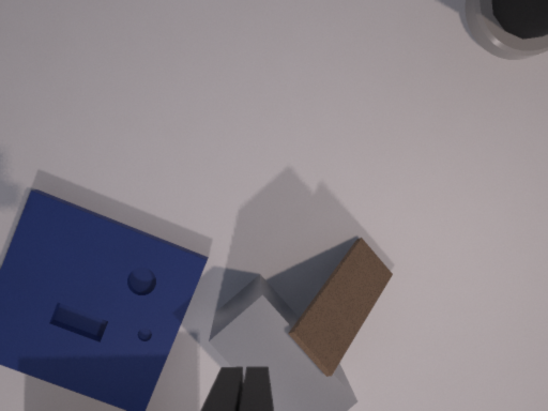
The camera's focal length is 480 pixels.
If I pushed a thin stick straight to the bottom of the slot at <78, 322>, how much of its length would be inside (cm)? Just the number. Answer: 1.0
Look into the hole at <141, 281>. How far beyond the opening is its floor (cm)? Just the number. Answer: 0.8
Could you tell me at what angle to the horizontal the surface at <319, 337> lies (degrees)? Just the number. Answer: 40
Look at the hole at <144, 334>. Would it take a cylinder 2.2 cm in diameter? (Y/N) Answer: N
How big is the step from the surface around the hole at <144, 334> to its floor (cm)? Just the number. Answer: 0.4
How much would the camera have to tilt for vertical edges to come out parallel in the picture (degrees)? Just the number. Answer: 84
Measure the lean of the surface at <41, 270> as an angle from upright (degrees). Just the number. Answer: 90
